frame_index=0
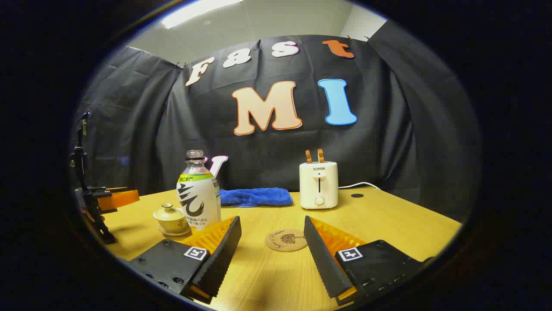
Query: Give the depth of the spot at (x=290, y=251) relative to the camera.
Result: 19.8 cm
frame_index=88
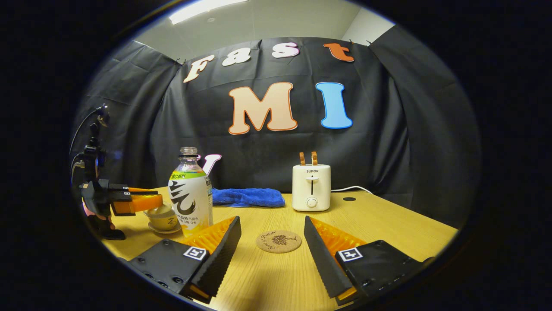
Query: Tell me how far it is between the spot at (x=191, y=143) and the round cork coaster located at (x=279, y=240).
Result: 91.5 cm
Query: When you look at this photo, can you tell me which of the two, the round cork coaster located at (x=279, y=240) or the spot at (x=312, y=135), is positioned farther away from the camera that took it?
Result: the spot at (x=312, y=135)
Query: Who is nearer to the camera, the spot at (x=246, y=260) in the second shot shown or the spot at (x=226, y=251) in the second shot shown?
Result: the spot at (x=226, y=251) in the second shot shown
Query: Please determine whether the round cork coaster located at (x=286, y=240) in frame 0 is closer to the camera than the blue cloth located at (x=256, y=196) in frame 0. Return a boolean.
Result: true
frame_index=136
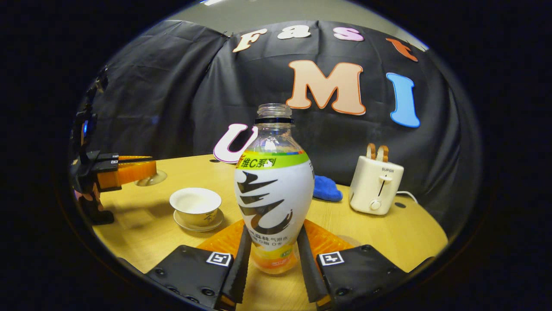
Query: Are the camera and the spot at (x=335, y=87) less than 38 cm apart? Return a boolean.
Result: false
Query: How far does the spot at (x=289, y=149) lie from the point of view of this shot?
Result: 8.5 cm
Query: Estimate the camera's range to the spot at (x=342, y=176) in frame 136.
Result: 57.0 cm
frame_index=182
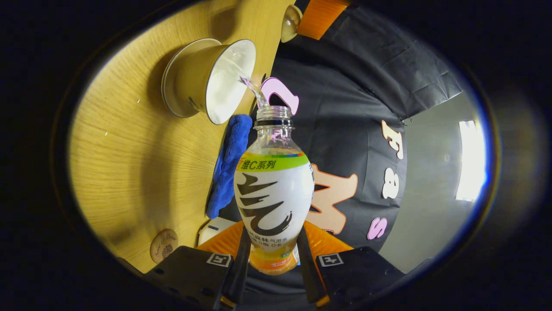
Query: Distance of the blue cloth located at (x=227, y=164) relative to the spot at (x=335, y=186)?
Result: 54.0 cm
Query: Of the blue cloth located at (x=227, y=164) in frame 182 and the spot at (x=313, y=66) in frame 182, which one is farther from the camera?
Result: the spot at (x=313, y=66) in frame 182
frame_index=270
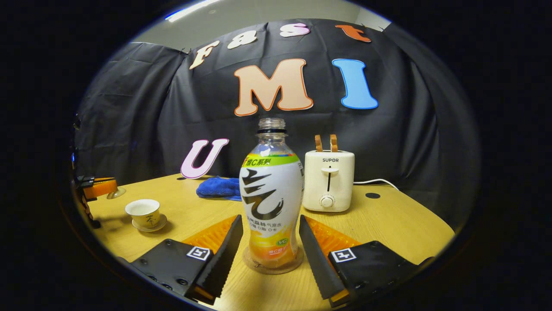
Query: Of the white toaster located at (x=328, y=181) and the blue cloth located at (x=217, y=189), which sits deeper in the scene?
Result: the blue cloth
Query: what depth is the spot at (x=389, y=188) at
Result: 39.1 cm
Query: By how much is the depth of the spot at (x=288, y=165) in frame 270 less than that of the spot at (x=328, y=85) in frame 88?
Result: 48.4 cm
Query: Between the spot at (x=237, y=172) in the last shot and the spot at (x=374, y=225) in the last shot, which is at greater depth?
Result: the spot at (x=237, y=172) in the last shot
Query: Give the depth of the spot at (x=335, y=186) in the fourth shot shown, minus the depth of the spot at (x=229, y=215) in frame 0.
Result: 26.6 cm
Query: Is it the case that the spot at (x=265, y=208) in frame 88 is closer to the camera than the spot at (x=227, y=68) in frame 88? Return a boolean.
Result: true
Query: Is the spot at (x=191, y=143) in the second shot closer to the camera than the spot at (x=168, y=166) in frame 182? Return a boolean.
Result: false
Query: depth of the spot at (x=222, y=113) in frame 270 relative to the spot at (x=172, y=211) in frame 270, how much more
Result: 42.2 cm
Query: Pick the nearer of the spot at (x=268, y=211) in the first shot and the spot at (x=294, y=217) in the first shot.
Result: the spot at (x=294, y=217) in the first shot
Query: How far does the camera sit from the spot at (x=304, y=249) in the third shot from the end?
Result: 7.8 cm
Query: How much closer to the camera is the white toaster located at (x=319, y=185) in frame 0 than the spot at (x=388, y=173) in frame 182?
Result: 40.3 cm
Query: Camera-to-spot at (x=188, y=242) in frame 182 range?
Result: 23.2 cm
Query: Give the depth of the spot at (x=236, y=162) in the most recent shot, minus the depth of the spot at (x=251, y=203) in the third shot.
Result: 63.1 cm
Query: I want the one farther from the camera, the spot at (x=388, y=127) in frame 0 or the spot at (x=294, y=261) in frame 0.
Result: the spot at (x=388, y=127) in frame 0
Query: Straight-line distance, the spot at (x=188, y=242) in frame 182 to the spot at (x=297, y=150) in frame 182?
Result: 37.1 cm
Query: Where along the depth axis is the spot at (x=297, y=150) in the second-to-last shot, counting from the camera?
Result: 9.0 cm
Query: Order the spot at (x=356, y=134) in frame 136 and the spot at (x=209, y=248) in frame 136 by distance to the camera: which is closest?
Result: the spot at (x=209, y=248) in frame 136
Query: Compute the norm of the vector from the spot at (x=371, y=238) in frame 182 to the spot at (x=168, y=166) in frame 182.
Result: 110.4 cm
